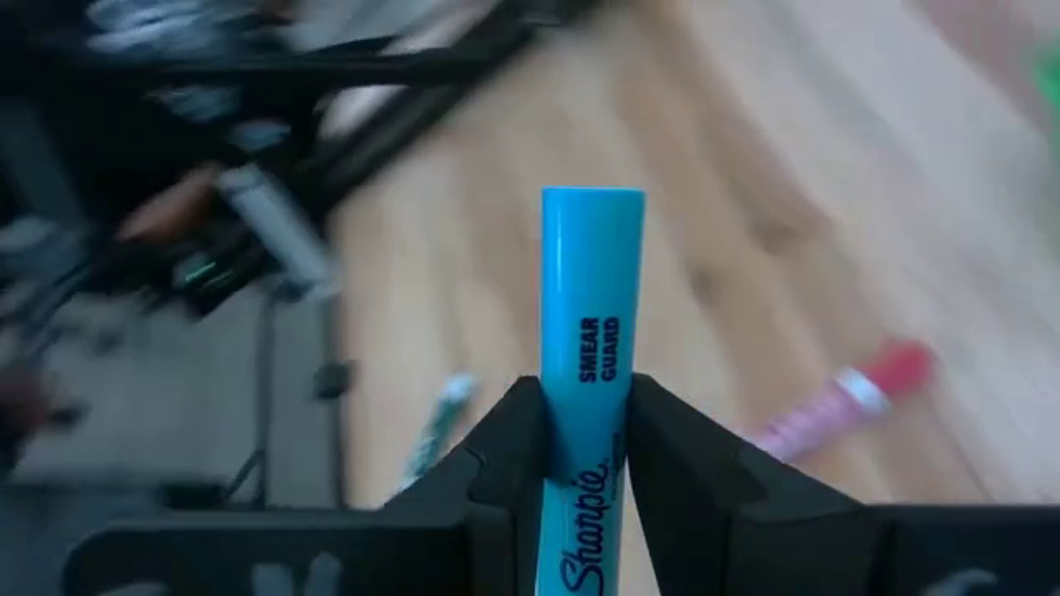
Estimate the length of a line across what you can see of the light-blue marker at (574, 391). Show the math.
Real size ≈ 1.4 cm
Edges: (545, 390), (626, 393)
Apparent size = √((626 - 545)² + (393 - 390)²) = 81 px
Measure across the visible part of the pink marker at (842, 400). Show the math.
Real size ≈ 2.3 cm
Edges: (831, 381), (857, 424)
Apparent size = √((857 - 831)² + (424 - 381)²) = 50 px
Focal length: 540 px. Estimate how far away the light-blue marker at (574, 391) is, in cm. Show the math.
Distance from the camera = focal length × real size / apparent size = 540 × 1.4 / 81 = 9.3 cm
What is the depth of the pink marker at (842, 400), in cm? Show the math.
Distance from the camera = focal length × real size / apparent size = 540 × 2.3 / 50 = 24.8 cm
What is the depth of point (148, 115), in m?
0.443
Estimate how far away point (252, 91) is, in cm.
44.7
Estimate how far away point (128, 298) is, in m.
0.635
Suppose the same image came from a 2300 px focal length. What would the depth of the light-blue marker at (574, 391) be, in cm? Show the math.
Distance from the camera = focal length × real size / apparent size = 2300 × 1.4 / 81 = 39.8 cm
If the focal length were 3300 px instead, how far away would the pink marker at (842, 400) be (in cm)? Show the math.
Distance from the camera = focal length × real size / apparent size = 3300 × 2.3 / 50 = 151.8 cm
